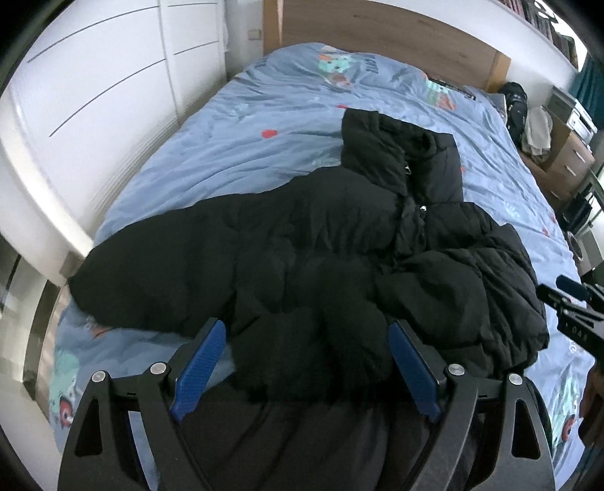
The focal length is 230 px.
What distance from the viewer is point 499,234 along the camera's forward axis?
276 mm

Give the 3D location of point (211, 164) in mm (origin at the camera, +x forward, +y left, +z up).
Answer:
(437, 201, 195)

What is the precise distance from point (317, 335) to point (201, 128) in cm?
59.9

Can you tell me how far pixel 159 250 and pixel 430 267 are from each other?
341mm

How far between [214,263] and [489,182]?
0.702 metres

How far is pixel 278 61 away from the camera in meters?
0.789

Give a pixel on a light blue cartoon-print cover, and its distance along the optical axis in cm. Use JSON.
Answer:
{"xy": [226, 150], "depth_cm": 46.1}

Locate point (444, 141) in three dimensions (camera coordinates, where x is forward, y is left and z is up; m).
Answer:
(0.372, -0.284, 0.234)

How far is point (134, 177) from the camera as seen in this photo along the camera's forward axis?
1.356 feet

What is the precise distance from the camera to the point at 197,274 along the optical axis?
10.44 inches

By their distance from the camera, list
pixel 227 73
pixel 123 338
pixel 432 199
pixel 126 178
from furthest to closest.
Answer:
pixel 227 73 > pixel 126 178 > pixel 432 199 > pixel 123 338

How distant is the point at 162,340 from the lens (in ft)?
0.822

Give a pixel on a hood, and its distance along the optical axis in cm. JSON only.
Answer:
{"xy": [372, 146], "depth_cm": 36.1}

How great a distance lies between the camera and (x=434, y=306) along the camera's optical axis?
0.196 metres

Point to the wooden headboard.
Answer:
(396, 34)

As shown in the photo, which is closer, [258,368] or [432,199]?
[258,368]

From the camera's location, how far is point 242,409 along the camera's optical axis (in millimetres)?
180

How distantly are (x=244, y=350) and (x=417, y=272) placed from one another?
193 mm

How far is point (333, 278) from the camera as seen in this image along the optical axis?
10.59 inches

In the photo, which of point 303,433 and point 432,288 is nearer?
point 303,433
